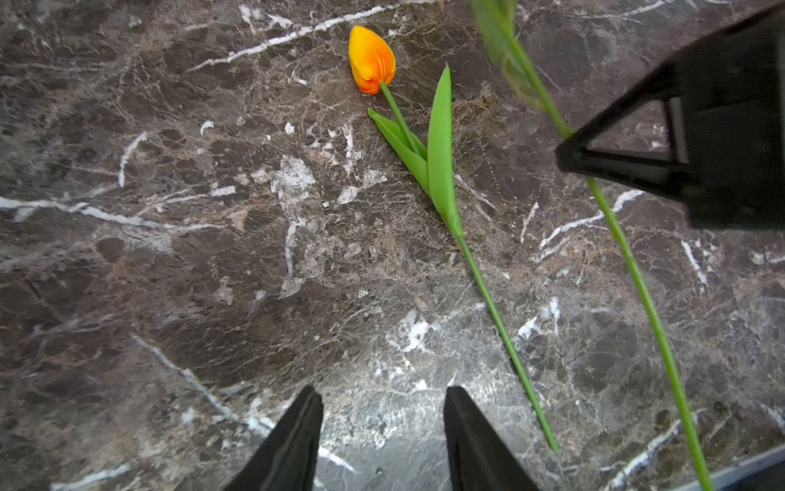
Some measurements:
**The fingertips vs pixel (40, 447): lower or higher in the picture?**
Higher.

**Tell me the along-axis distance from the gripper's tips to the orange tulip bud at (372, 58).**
7.5 inches.

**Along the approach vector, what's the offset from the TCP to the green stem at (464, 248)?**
5.3 inches.

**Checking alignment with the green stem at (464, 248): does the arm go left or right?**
Right.

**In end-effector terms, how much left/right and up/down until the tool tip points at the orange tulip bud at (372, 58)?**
Left 0.3 inches, up 4.4 inches.

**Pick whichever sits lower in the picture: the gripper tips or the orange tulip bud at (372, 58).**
The gripper tips.

